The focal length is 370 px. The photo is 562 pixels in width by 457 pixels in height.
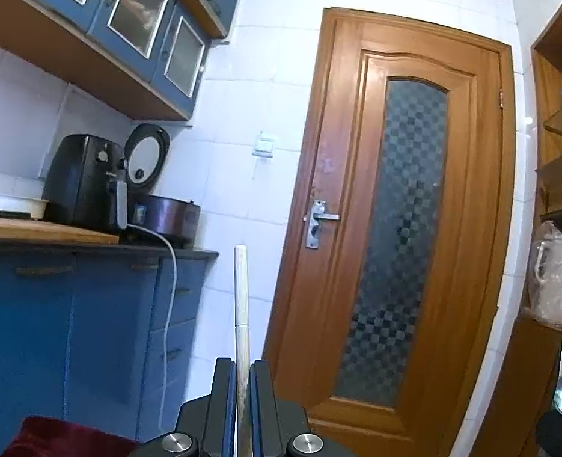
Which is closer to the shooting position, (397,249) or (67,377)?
(67,377)

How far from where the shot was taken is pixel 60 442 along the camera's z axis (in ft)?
0.975

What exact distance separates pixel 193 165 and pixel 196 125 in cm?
17.6

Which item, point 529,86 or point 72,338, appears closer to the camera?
point 72,338

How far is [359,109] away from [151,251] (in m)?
0.948

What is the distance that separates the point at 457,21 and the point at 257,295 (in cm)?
152.4

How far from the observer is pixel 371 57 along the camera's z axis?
1405 millimetres

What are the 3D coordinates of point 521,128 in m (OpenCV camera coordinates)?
(1.010, -0.446, 1.283)

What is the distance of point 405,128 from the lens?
136.6 centimetres

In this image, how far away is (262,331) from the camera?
1400 millimetres

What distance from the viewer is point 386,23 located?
141.1 cm

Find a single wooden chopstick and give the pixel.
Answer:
(242, 318)

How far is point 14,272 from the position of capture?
1.705 ft

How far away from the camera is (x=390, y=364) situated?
1299mm

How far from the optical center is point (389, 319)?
4.319 feet

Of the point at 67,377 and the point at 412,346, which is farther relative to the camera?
the point at 412,346

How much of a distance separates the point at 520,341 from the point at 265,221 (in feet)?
3.423

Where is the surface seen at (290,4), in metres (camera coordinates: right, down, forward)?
(0.068, -1.049, 1.509)
